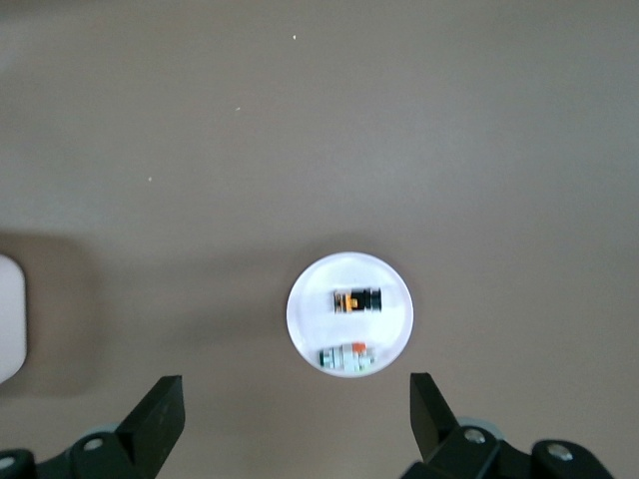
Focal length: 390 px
The camera sees pixel (179,23) at a depth of 54.8 cm.
The distance between the lens and the green cap located at (349,357) is 55.9 cm.
The orange switch located at (358,300) lies at roughly 54.5 cm from the camera.
The scene depth at the white plate located at (305,300) is 57.5 cm.
